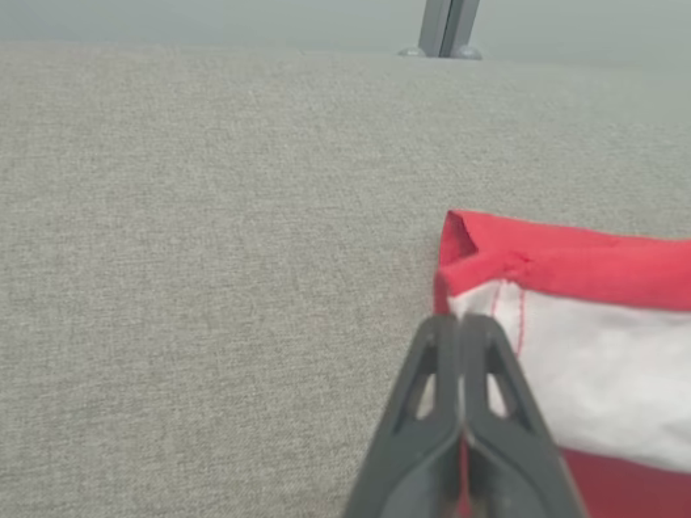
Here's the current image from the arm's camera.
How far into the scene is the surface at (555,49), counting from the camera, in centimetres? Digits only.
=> 76.8
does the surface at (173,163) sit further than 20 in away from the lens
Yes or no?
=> No
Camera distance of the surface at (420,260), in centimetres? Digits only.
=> 26.2
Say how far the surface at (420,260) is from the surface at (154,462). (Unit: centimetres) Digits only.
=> 12.3
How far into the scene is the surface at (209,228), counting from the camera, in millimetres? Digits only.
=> 262
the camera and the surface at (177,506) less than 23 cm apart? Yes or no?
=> Yes
